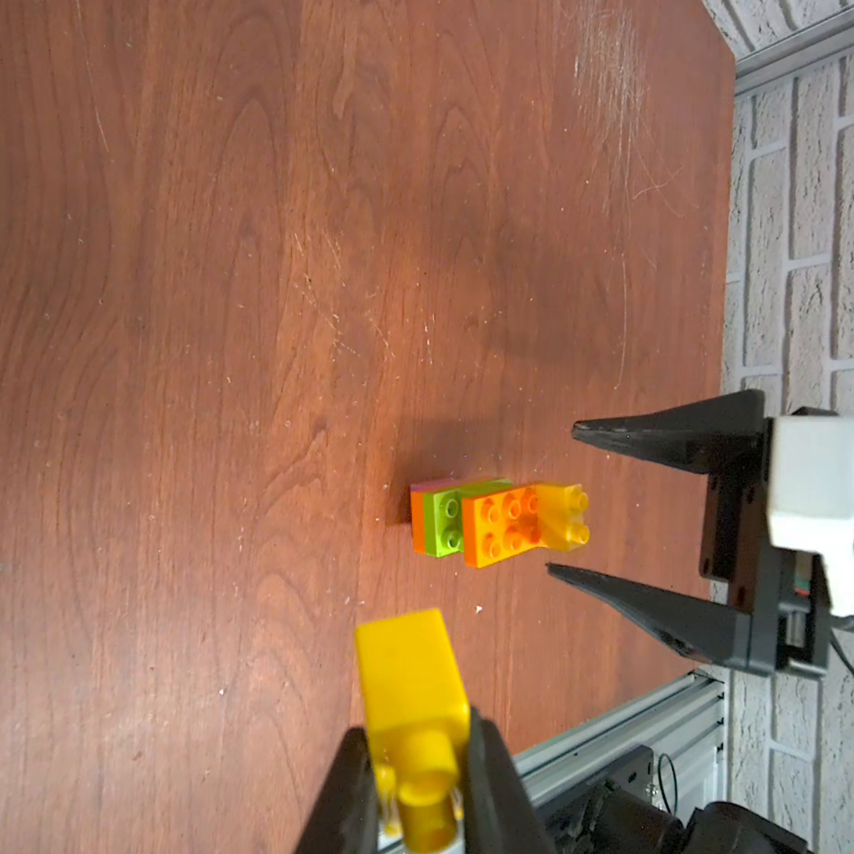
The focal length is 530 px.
Would you mind estimating how wide the yellow lego brick at (405, 655) is?
Answer: 1.4 centimetres
